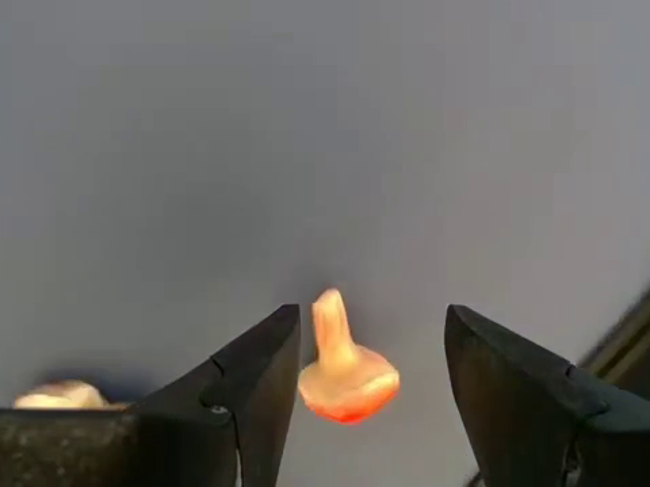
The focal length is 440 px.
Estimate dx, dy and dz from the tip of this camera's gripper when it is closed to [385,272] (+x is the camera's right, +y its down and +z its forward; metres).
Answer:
(0.010, -0.011, 0.029)

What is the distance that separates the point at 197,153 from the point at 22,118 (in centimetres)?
4.0

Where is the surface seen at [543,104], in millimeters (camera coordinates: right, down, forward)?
(64, -41, 130)

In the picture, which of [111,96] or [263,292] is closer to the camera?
[111,96]

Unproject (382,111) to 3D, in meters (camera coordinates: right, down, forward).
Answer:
(0.016, -0.036, 0.119)

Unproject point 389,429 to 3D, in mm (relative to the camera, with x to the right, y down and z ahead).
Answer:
(24, 70, 165)

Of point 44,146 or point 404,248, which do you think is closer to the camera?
point 44,146

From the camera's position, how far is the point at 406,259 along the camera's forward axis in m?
0.139

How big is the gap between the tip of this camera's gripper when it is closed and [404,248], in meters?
0.037

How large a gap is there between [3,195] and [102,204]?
0.022 meters

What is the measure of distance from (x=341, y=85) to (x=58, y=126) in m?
0.070

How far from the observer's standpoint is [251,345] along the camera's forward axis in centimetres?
7.8

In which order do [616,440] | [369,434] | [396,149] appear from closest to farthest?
[616,440] → [396,149] → [369,434]

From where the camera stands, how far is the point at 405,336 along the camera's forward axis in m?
0.150

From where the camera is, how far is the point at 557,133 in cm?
13.4

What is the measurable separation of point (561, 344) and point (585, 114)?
8.7 cm

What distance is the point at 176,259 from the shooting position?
0.398ft

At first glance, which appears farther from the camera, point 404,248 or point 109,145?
point 404,248

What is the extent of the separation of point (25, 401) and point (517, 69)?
0.551 feet

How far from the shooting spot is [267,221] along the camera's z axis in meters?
0.123

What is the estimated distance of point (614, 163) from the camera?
14.3cm

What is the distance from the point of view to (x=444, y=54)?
0.385 feet

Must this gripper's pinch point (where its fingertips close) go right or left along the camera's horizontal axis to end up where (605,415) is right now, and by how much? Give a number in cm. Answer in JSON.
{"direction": "right", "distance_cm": 2.7}

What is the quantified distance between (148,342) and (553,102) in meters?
0.139

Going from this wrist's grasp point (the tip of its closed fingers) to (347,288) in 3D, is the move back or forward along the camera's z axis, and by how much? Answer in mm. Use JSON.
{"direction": "forward", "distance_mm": 28}

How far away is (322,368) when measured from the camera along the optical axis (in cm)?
13.6

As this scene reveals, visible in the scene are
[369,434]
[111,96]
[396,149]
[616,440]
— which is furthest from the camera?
[369,434]
